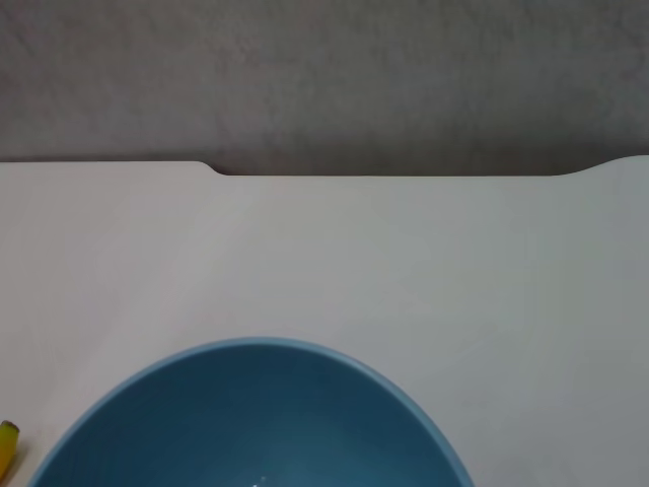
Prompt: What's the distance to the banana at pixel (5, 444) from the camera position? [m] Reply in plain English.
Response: The range from the camera to the banana at pixel (5, 444) is 0.352 metres.

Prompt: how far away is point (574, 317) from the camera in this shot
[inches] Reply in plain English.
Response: The camera sees point (574, 317) at a depth of 14.2 inches.

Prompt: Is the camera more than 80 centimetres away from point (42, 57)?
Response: no

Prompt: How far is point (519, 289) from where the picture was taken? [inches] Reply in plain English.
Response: The depth of point (519, 289) is 15.0 inches.

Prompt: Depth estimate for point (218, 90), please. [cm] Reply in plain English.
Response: The camera sees point (218, 90) at a depth of 53.8 centimetres.

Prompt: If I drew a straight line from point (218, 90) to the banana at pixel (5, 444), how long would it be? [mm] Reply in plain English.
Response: The estimated distance from the banana at pixel (5, 444) to point (218, 90) is 322 millimetres.

